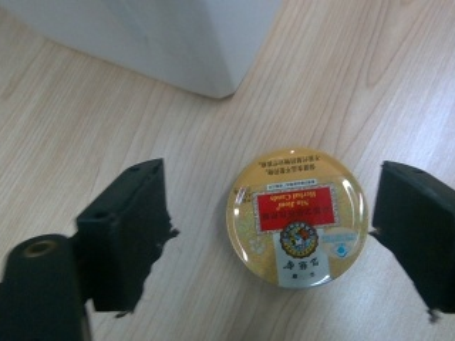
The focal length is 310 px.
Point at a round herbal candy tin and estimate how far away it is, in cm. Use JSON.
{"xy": [296, 208], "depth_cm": 15.2}
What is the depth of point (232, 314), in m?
0.170
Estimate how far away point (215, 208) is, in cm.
18.2
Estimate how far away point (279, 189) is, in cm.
15.5
